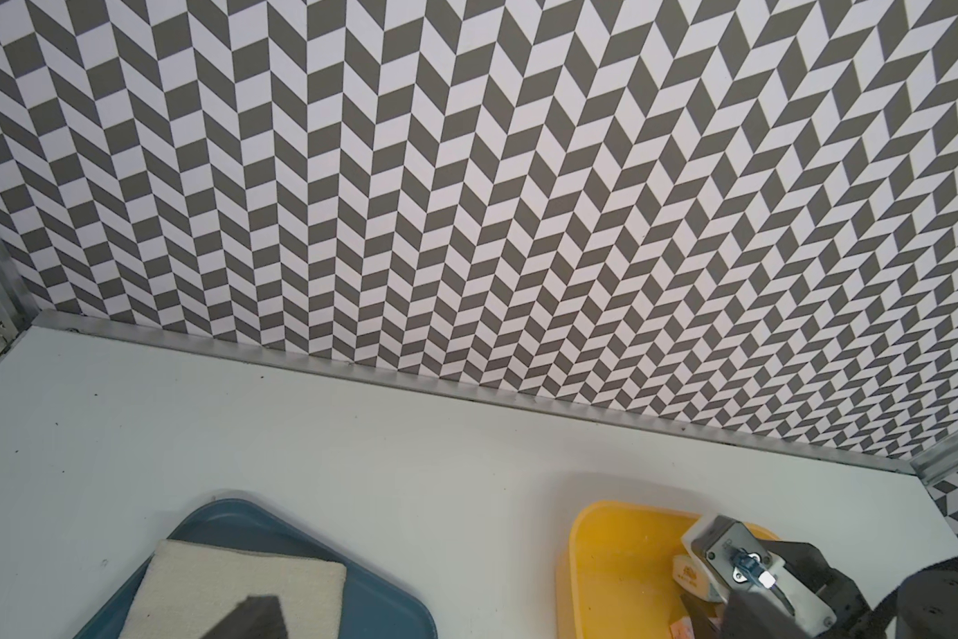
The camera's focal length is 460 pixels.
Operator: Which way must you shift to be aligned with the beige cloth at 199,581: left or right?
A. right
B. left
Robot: B
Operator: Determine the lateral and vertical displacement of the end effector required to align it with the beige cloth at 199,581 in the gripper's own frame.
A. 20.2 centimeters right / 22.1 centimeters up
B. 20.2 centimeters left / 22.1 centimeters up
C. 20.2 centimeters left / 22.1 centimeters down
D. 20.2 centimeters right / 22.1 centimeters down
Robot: C
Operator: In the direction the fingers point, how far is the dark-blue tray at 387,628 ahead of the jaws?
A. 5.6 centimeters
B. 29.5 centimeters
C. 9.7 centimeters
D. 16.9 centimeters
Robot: D
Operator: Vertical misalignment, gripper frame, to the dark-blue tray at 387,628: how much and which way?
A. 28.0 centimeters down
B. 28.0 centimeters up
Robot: A
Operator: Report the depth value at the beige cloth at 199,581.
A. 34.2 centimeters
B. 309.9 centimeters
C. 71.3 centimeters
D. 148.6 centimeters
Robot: A
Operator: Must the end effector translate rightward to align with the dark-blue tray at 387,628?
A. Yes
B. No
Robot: B
